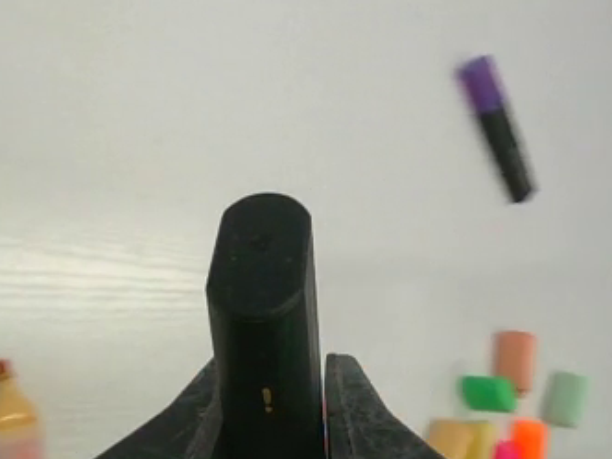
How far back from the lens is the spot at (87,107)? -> 315 mm.
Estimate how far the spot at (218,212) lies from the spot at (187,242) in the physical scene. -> 24 mm.
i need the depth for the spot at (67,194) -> 305 mm.
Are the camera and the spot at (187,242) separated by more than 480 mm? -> No.
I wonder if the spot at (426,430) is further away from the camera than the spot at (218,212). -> Yes.
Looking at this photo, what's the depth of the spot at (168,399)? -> 324 mm.
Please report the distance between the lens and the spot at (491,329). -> 490 mm.
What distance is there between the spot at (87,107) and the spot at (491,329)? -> 306 mm.
